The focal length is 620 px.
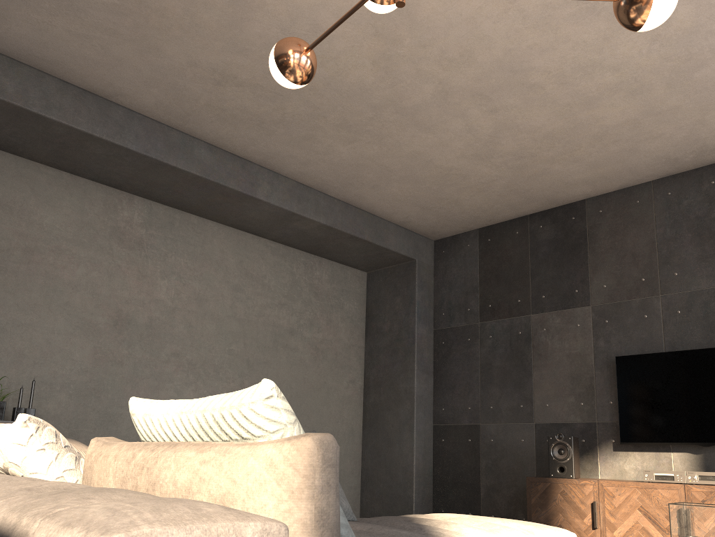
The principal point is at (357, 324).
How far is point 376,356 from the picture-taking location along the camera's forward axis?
6797mm

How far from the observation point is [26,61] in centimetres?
393

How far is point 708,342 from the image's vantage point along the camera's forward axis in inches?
187

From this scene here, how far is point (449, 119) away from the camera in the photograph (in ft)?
14.5

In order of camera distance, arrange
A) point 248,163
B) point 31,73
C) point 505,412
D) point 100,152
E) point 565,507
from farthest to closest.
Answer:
point 505,412 > point 248,163 > point 565,507 > point 100,152 > point 31,73

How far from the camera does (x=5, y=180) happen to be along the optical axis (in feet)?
14.7

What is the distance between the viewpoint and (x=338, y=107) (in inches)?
170

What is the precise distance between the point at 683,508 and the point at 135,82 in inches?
157

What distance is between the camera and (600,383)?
17.3 ft

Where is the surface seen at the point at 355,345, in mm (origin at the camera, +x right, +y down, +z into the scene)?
(-27, 229, 6844)

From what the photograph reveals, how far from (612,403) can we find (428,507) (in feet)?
7.02

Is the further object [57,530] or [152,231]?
[152,231]

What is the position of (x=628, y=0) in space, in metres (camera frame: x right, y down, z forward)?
(0.84, -1.00, 1.91)

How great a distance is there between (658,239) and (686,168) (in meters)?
0.60

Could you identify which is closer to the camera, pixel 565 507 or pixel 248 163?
pixel 565 507

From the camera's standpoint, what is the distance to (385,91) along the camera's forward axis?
4121 millimetres

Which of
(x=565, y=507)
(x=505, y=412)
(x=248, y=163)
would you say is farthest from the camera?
(x=505, y=412)

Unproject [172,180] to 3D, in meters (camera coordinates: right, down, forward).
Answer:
(-1.47, -1.14, 4.89)

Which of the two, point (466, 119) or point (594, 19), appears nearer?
point (594, 19)

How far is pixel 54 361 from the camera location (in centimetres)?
455

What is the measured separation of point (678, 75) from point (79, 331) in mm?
4518

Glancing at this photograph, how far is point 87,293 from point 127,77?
1665 mm

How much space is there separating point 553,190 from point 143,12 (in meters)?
3.66
